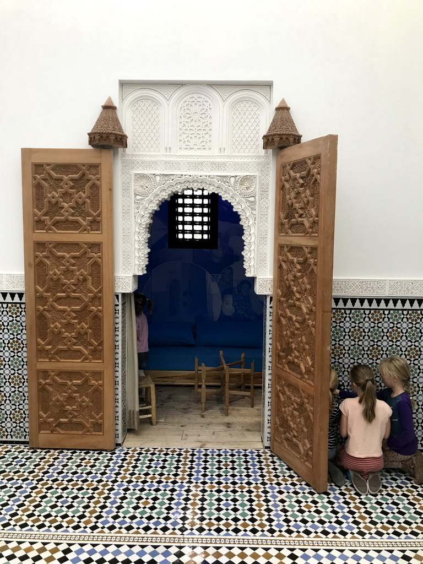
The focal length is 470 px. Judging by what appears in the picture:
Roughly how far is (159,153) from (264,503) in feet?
7.49

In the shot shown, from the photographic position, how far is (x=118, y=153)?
3.14 meters

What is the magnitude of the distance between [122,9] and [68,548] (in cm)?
314

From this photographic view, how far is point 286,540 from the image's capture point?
2.36 meters

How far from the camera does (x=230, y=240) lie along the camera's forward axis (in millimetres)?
5594

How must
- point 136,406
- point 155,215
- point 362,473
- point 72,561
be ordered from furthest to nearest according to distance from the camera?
point 155,215, point 136,406, point 362,473, point 72,561

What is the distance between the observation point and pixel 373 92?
120 inches

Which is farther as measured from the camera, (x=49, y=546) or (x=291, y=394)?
(x=291, y=394)

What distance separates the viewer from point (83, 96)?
309cm

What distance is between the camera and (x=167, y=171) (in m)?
3.15

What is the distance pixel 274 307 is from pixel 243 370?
46.8 inches

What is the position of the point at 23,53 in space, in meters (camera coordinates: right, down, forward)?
(-1.24, -1.50, 3.07)

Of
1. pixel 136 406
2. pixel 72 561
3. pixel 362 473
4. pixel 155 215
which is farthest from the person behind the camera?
pixel 155 215

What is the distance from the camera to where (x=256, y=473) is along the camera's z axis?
300 centimetres

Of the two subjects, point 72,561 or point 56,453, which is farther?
point 56,453

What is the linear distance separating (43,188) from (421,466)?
304 centimetres

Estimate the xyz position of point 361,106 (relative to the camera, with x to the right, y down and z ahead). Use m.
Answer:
(0.98, -1.15, 3.07)

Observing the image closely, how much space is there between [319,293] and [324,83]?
140 centimetres

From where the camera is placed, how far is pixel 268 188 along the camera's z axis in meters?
3.16

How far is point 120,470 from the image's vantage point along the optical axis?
3004 millimetres

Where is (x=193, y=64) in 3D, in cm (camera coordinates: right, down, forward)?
(-12, -142, 305)

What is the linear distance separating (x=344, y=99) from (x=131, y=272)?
1.82m

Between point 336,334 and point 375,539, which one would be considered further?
point 336,334
